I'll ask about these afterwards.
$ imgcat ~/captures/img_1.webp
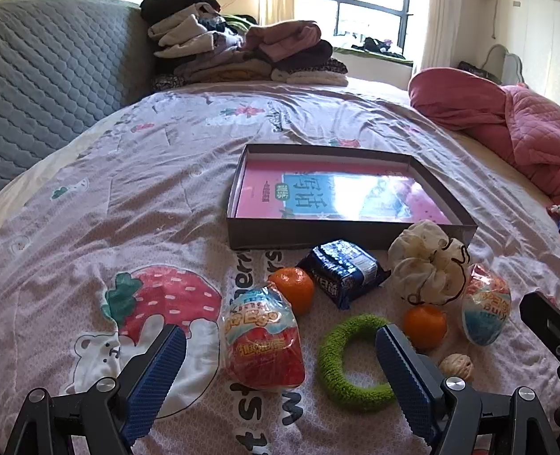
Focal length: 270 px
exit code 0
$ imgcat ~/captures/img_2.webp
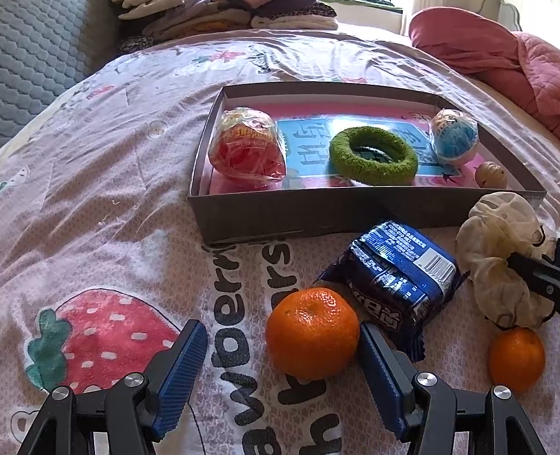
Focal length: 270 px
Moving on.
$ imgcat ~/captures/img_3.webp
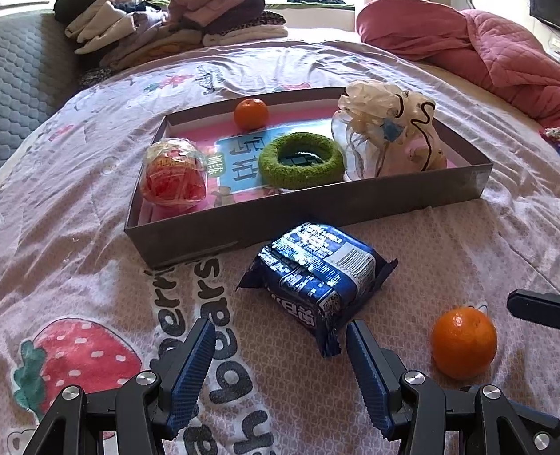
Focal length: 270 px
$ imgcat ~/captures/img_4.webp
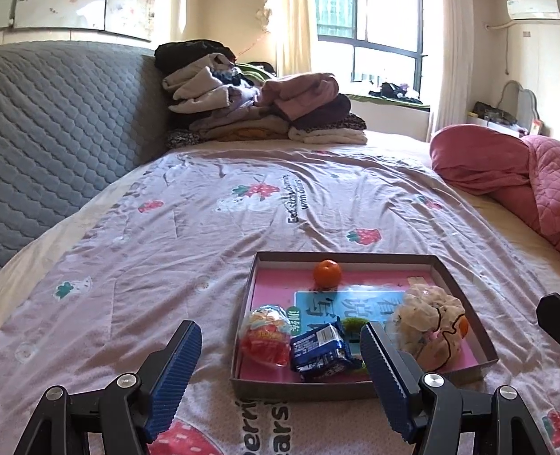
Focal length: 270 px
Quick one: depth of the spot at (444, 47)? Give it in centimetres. 204.6 centimeters
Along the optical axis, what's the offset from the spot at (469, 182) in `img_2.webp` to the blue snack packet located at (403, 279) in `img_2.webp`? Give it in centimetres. -9.6 centimeters
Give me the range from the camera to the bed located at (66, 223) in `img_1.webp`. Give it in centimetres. 28.9 centimeters
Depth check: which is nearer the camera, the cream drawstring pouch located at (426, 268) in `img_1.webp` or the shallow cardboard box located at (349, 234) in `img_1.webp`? the cream drawstring pouch
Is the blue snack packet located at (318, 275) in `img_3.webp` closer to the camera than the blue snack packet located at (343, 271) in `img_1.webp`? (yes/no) yes
